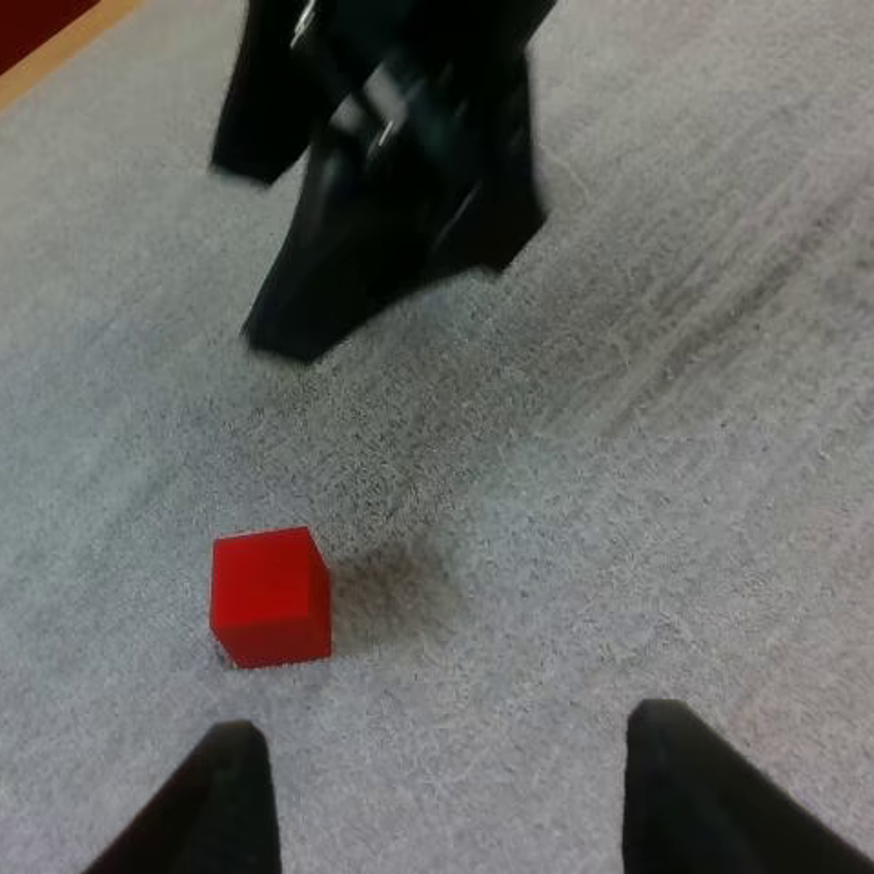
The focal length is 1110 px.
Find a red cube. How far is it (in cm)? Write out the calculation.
Location: (270, 578)
Edges: (260, 534), (278, 662)
Size in pixels = √((278 − 260)² + (662 − 534)²) = 129 px
Actual size ≈ 5.0 cm
Depth = focal length × actual size ÷ size in pixels = 1110 × 5.0 ÷ 129 = 43.0 cm
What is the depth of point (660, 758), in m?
0.10
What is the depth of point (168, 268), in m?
0.57
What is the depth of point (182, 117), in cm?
63.5
